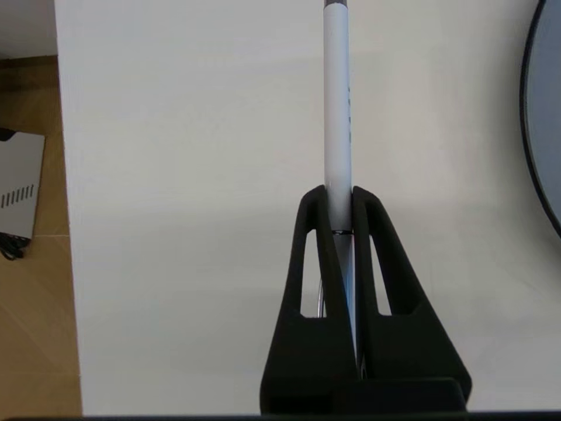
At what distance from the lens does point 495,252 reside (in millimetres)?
179

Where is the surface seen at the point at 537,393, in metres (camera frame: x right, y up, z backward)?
(0.130, -0.092, -0.177)

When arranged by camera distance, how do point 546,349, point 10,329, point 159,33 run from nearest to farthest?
point 546,349 → point 159,33 → point 10,329

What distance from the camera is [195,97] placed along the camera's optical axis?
0.216 metres

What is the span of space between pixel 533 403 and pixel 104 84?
29.1 centimetres

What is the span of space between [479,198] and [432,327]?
128 millimetres

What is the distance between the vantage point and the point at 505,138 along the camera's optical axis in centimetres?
17.7

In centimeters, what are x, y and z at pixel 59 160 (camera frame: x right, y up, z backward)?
(-65.3, 14.8, -118.1)

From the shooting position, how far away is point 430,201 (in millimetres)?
186

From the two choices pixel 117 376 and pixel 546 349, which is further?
pixel 117 376

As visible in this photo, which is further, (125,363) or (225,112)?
(125,363)

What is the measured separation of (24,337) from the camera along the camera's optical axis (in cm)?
125.0

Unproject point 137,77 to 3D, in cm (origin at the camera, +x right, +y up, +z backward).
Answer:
(-8.1, 7.6, -22.4)

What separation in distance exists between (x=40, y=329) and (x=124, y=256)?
4.099ft

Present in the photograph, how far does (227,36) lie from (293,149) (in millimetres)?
72

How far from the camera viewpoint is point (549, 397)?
17.5 centimetres

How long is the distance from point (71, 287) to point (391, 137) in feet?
4.094

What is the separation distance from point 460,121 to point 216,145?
0.129m

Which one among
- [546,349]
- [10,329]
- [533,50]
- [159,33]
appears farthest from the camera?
[10,329]

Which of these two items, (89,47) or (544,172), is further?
(89,47)

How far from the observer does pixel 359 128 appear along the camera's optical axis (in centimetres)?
19.4

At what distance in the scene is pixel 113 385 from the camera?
0.236 metres

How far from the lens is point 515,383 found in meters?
0.179
